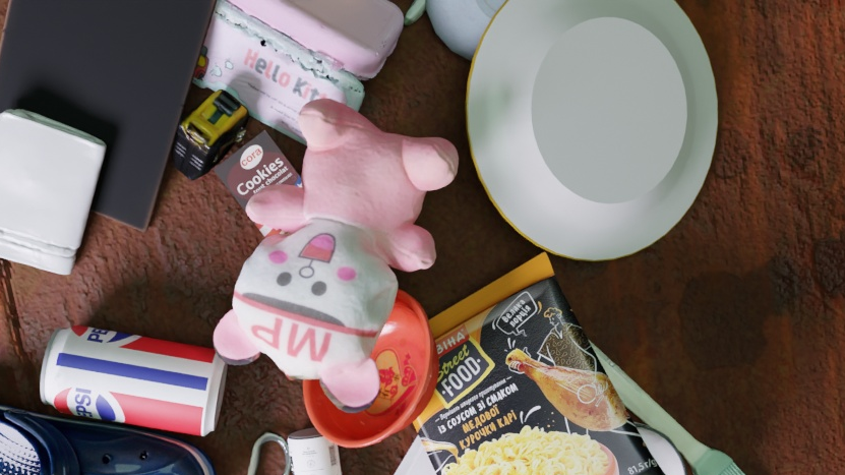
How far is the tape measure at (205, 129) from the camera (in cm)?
72.2
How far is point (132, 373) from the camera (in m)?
0.701
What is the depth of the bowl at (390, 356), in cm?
73.9
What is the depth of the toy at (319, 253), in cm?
69.5
